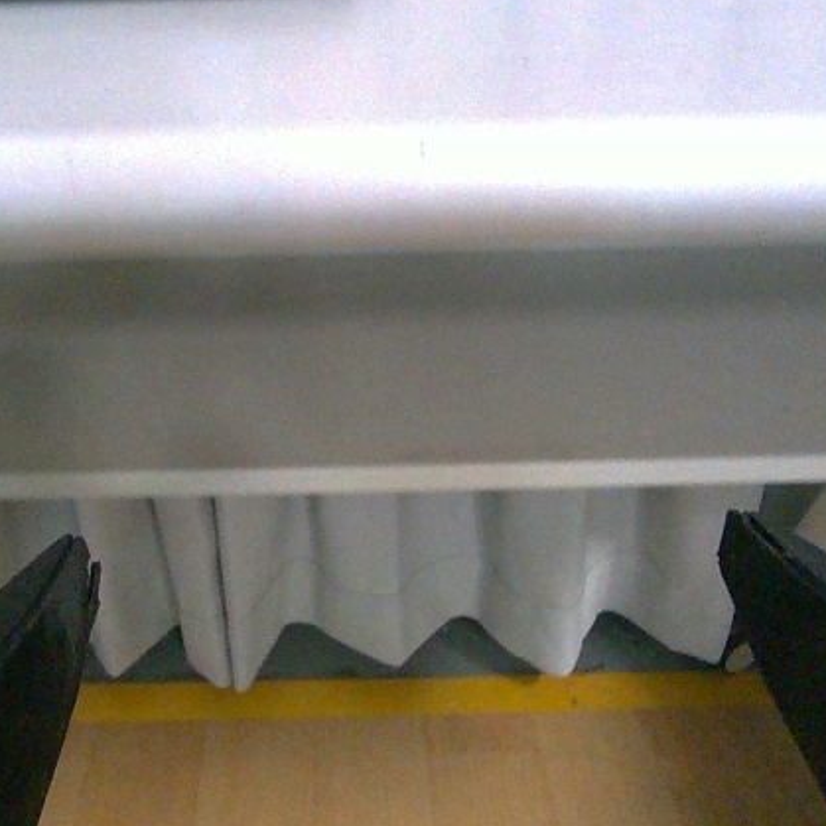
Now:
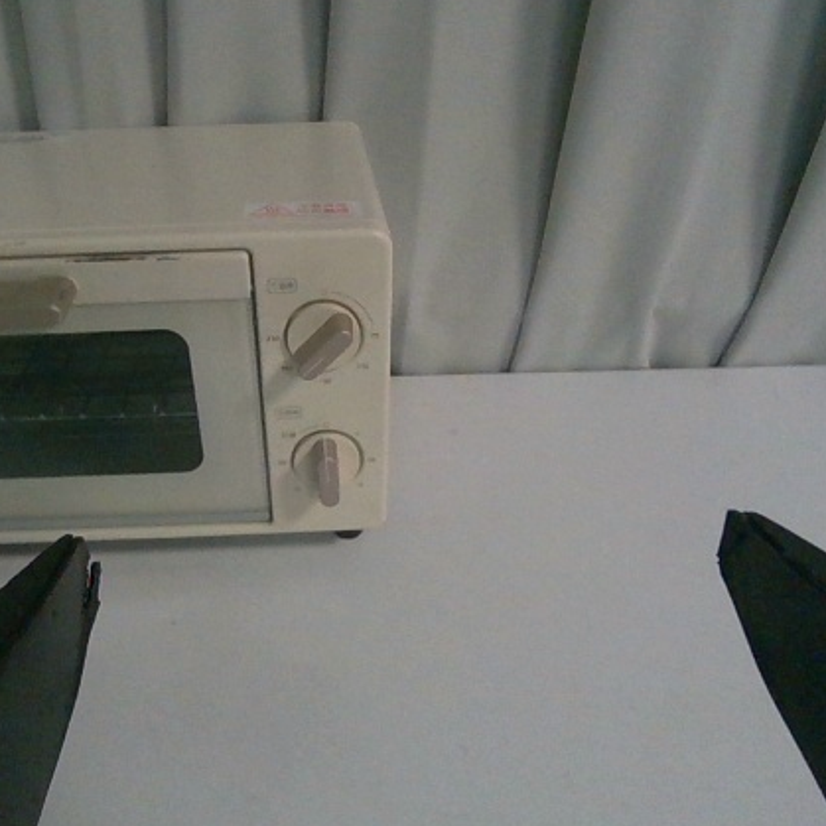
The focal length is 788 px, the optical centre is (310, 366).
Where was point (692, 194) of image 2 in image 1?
hidden
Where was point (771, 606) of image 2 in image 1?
on the gripper
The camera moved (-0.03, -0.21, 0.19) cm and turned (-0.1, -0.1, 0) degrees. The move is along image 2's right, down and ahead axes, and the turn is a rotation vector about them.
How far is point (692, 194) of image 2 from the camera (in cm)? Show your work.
In image 1: hidden, so can't triangulate
Depth by eye ≈ 53.3 cm
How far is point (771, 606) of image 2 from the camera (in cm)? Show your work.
In image 1: it moves with the camera, so can't triangulate
Depth by eye ≈ 9.1 cm
